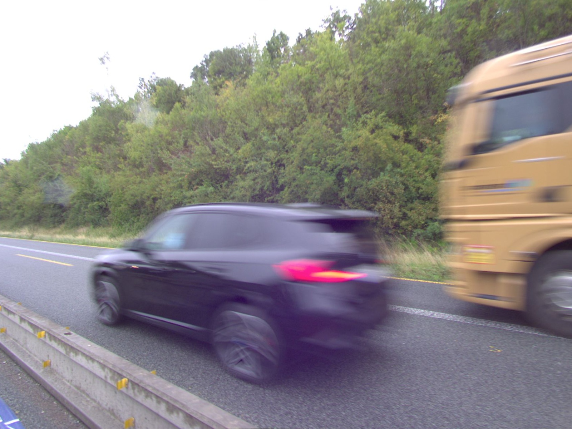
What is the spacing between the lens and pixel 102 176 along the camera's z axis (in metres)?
32.8

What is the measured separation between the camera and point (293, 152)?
1557cm

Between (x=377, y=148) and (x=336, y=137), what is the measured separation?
2347 millimetres

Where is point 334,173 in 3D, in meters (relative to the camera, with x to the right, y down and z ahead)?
(1.78, -1.48, 13.30)

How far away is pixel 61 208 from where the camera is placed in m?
32.2

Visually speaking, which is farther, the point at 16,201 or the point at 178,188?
the point at 16,201

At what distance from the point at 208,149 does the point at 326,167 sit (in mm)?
8149

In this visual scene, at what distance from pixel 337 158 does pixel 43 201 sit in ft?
102

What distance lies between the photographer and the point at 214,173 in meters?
21.2

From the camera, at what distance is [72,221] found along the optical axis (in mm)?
30107

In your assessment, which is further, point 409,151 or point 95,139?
point 95,139

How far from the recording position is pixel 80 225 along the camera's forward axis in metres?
28.7

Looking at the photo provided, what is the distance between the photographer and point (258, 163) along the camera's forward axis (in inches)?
664

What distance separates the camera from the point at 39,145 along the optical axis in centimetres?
4648

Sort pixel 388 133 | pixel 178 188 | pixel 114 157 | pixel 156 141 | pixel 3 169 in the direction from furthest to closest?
pixel 3 169, pixel 114 157, pixel 156 141, pixel 178 188, pixel 388 133

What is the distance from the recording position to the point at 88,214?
2771 cm

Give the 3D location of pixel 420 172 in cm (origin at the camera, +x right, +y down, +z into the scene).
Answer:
(478, -145, 1296)

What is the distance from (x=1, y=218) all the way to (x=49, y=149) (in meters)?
11.2

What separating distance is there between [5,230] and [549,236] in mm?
49366

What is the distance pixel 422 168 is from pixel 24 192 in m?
46.3

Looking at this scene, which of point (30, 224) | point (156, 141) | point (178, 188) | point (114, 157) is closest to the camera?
point (178, 188)

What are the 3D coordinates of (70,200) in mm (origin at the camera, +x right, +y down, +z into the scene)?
(-18243, -1176, 29215)

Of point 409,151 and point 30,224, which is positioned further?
point 30,224
